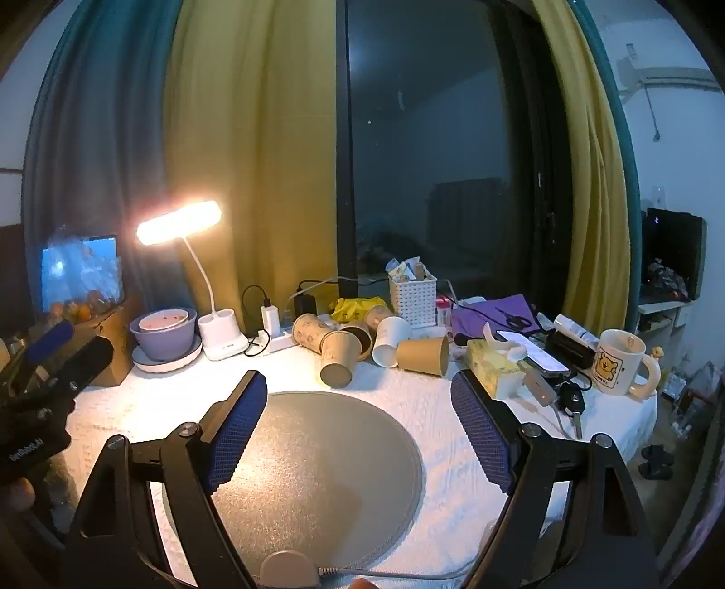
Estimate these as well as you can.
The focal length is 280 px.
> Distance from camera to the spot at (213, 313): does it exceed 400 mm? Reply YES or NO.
YES.
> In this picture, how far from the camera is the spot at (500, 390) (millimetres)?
358 mm.
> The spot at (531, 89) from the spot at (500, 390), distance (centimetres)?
118.8 cm.
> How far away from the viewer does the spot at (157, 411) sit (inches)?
13.4 in.
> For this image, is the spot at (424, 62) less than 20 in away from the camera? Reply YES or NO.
NO.
